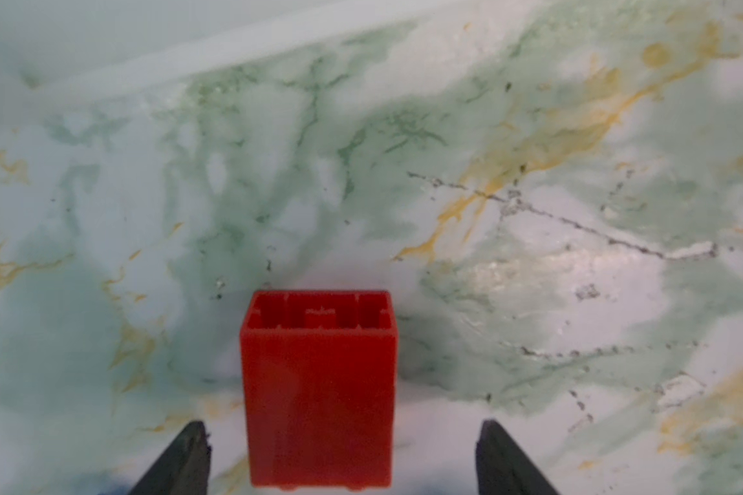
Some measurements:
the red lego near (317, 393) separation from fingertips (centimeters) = 1.4
